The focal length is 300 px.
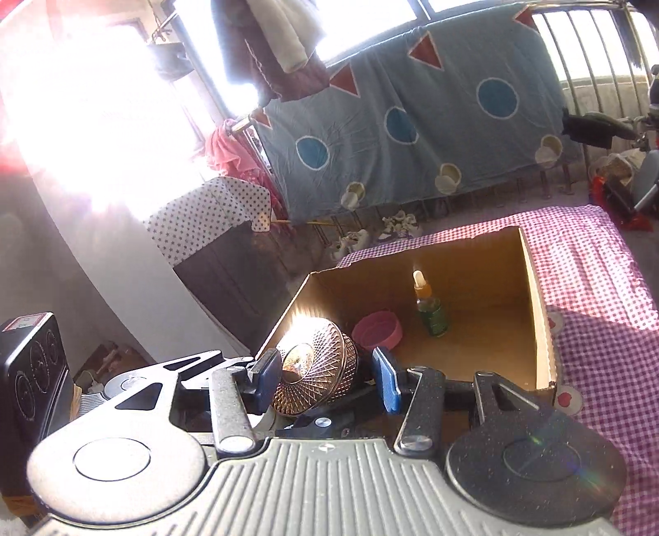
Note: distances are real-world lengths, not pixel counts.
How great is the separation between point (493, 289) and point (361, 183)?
1.361m

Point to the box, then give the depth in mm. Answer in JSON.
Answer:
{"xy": [473, 264], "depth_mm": 332}

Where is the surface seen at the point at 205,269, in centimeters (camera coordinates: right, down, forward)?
(-47.9, -4.5, 115.0)

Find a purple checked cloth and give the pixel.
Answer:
(597, 268)

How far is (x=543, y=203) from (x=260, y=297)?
1.435 meters

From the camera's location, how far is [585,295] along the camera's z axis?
279mm

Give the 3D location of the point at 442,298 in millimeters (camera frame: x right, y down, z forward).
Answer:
(148, 23, 378)

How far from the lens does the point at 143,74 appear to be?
47.00 inches

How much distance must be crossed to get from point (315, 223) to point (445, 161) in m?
0.886

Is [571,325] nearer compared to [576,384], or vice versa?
[576,384]

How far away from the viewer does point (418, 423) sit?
0.064 m

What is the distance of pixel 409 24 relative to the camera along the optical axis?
1.108 m

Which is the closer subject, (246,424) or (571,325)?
(246,424)

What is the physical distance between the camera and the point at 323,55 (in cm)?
128.4

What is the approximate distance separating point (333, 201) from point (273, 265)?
539 mm

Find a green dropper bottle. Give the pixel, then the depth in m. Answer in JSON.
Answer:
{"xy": [428, 309], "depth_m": 0.346}

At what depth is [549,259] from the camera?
362 millimetres

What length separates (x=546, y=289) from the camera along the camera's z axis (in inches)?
12.82

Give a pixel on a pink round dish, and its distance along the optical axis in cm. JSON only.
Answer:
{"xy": [377, 334], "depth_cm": 41.6}

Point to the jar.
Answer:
(325,388)

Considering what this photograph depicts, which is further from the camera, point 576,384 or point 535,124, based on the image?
point 535,124

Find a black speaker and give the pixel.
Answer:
(29, 363)

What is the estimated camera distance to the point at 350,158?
4.997 ft
